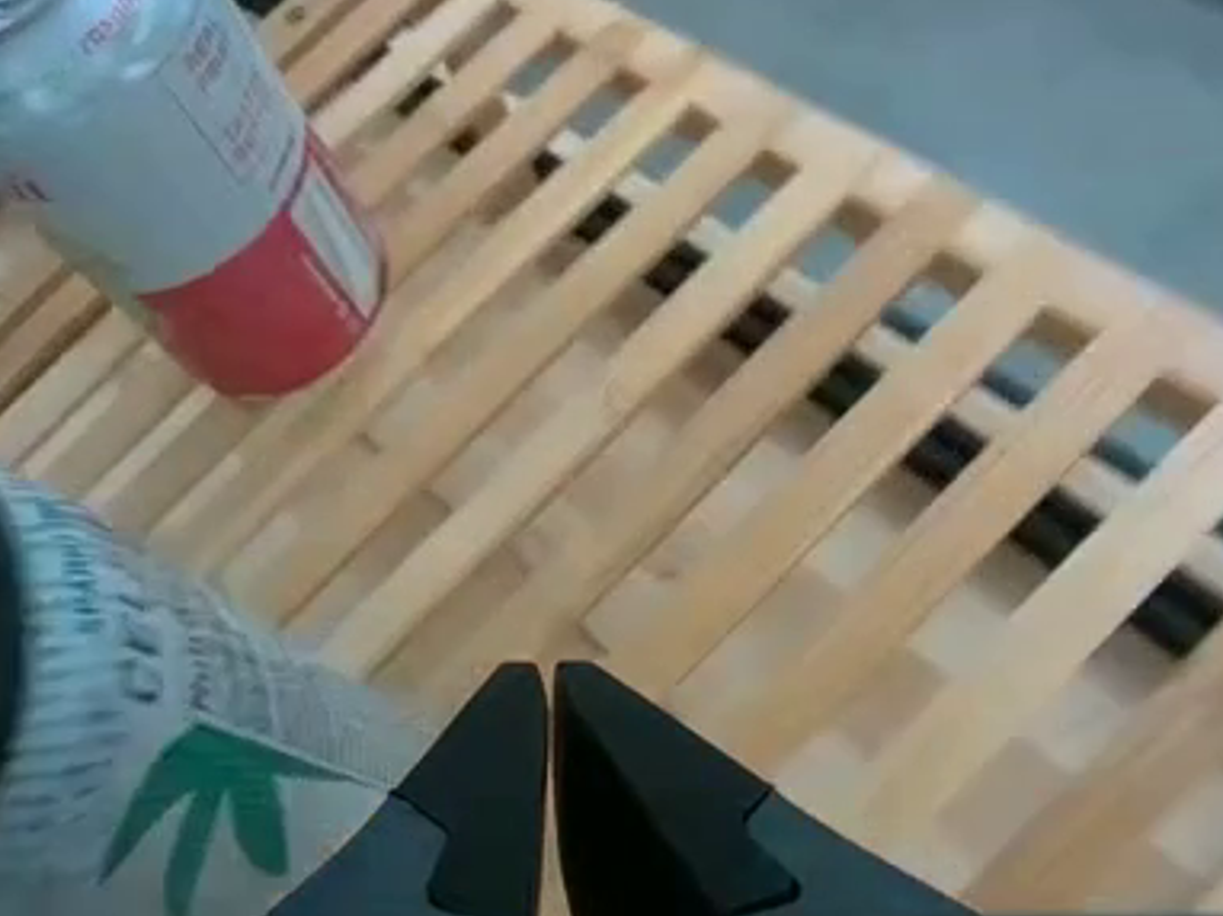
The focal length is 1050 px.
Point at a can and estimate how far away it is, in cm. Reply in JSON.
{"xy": [91, 78], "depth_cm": 18.6}
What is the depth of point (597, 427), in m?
0.251
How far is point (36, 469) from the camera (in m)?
0.308
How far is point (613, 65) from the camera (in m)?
0.293
